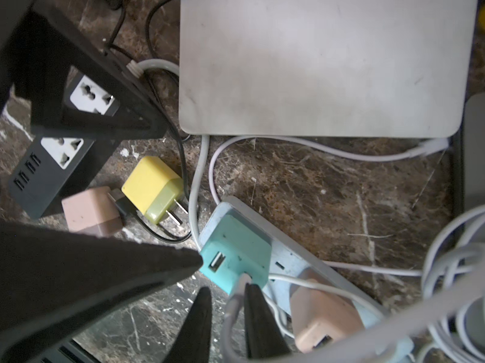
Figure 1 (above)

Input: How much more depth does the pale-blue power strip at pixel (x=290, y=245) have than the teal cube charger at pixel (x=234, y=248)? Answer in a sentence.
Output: It's 4.9 cm farther away.
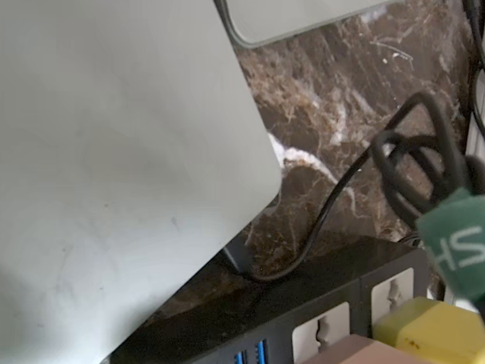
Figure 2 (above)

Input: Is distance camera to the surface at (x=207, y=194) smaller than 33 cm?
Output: Yes
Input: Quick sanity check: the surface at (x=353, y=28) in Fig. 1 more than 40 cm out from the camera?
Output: No
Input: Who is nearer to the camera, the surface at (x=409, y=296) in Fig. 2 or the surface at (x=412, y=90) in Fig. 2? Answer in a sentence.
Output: The nearer one is the surface at (x=409, y=296) in Fig. 2.
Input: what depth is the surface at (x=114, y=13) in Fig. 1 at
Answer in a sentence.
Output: It's 18.7 cm away.
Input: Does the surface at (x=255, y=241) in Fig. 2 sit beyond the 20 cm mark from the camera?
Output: No
